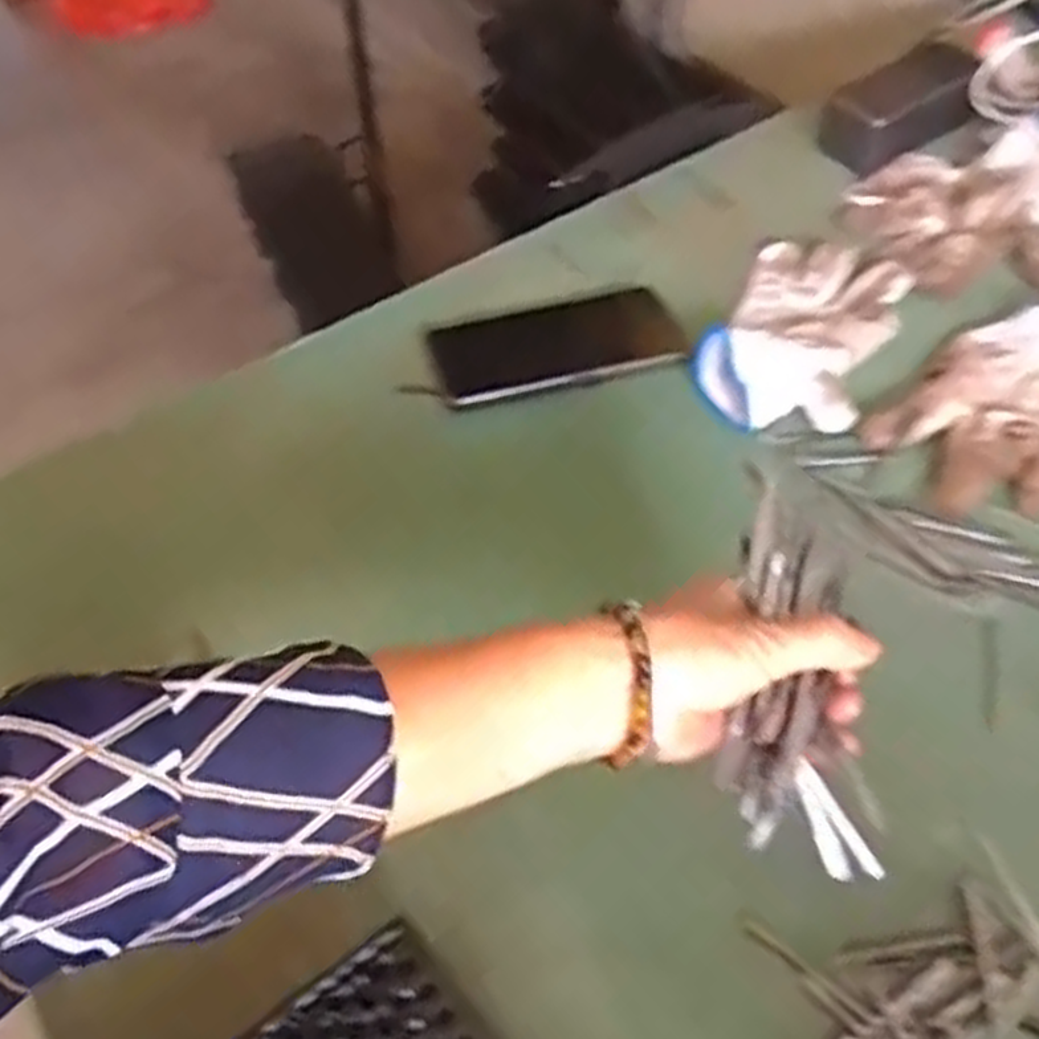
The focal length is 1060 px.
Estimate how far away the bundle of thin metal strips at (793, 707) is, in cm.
43.2
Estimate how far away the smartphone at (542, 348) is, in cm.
68.6
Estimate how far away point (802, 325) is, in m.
0.663
